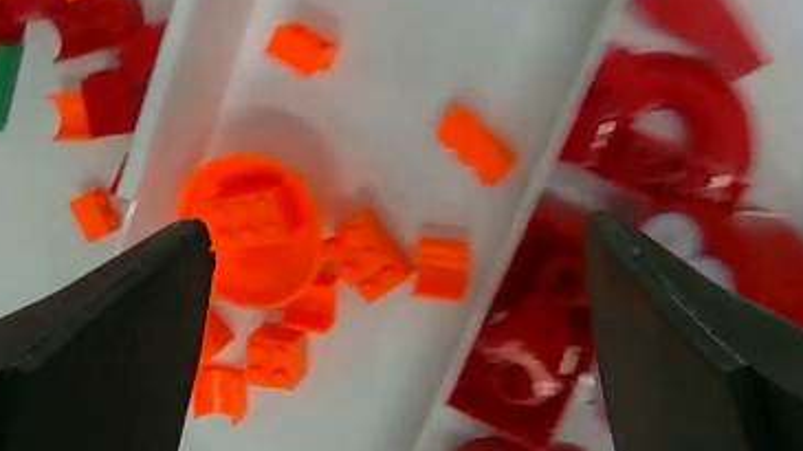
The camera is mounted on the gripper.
If this photo were mirrored by mistake, on which side of the round orange disc would the small orange brick located at (445, 258) appear, left or right?
Options: left | right

left

Does moving the round orange disc a short way to the right in the image take it farther from the small orange brick located at (445, 258)?
Options: no | yes

no

